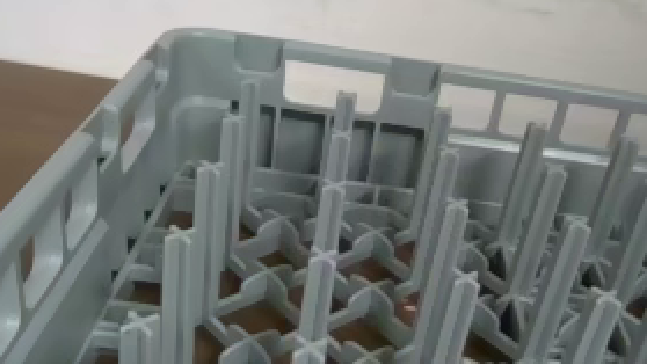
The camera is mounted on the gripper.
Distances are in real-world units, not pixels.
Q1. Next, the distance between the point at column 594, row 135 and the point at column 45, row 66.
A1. About 447 mm.

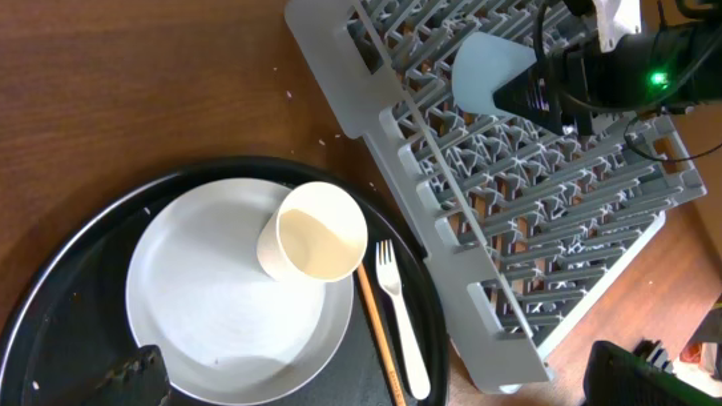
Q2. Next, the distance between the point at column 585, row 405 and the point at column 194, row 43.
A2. About 620 mm.

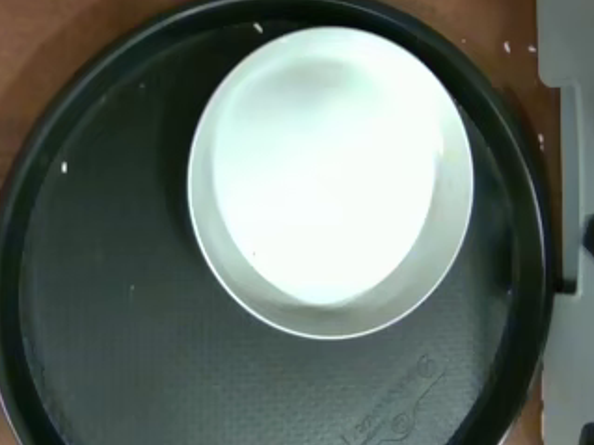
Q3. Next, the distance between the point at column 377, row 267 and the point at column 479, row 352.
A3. About 105 mm.

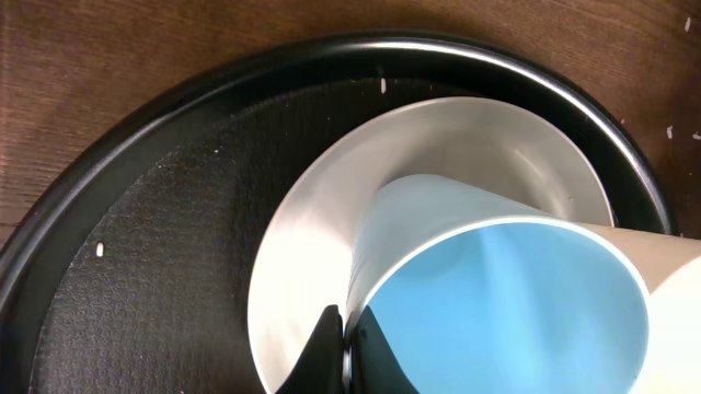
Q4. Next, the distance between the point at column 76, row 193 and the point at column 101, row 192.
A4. About 9 mm.

